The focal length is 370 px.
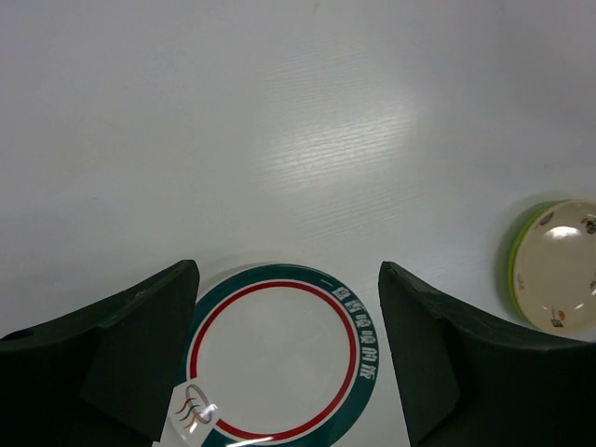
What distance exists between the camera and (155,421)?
10.8cm

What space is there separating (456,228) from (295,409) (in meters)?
0.245

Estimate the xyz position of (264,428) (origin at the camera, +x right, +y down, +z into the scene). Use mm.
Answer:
(-33, 204, 347)

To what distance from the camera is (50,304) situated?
0.969 ft

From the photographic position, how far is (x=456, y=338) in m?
0.077

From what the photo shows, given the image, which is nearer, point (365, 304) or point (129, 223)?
point (129, 223)

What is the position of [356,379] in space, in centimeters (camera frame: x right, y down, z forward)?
(5.6, 15.9, 35.7)

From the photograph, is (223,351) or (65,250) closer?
(65,250)

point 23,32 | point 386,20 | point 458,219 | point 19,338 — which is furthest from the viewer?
point 458,219

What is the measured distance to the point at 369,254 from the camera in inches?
14.07

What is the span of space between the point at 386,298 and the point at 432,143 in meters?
0.268

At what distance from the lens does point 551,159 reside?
0.395 meters

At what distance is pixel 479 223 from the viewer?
0.382 metres

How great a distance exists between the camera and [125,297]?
0.101 metres

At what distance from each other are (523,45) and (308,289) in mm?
334

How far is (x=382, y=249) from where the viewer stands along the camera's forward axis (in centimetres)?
36.0

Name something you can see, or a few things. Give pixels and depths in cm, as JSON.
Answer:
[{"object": "teal-rimmed plate", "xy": [278, 365], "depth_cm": 34.6}]

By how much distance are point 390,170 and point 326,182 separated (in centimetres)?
6.6
